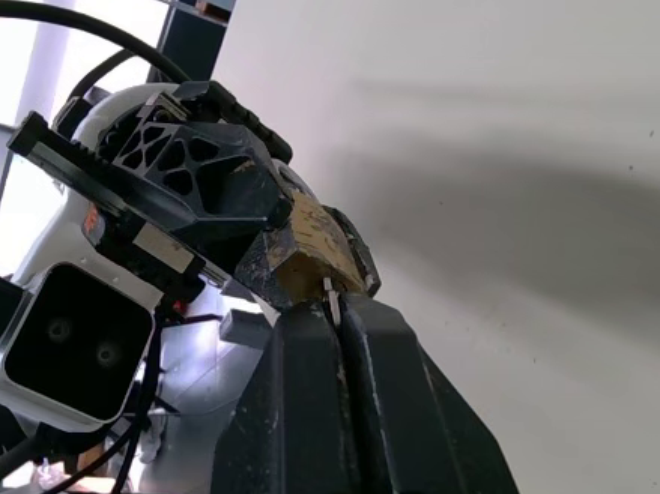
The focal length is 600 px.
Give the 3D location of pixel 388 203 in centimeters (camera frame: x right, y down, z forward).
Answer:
(2.9, -2.1, 29.5)

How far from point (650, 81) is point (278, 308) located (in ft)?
0.494

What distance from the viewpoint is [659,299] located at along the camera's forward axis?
17.2cm

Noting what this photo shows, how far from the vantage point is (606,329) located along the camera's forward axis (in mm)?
183

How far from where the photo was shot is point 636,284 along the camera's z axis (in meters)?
0.179

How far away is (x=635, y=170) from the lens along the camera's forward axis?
18.8cm

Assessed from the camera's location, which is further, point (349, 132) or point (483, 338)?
point (349, 132)

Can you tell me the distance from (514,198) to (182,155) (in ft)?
0.452

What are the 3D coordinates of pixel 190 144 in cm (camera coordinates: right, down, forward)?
(-3.0, -2.2, 12.8)

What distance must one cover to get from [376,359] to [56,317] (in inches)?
5.29

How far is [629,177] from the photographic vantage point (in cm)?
18.9

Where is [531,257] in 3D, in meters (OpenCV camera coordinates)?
(0.070, 0.004, 0.214)

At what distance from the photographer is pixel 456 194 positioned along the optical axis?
0.837 feet

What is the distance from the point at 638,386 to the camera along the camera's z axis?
0.561ft

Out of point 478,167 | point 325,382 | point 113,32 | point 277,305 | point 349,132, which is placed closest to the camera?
point 325,382

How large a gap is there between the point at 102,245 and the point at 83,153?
0.030 metres

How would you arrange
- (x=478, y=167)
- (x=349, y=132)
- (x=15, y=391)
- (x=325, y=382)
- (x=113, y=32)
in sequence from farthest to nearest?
(x=349, y=132)
(x=478, y=167)
(x=113, y=32)
(x=15, y=391)
(x=325, y=382)

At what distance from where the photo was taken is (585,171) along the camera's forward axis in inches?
8.01

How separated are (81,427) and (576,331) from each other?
6.23 inches

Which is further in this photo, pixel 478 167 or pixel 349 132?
pixel 349 132

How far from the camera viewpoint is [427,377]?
70 mm

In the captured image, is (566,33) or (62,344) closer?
(62,344)

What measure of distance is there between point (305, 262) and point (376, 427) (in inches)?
1.61
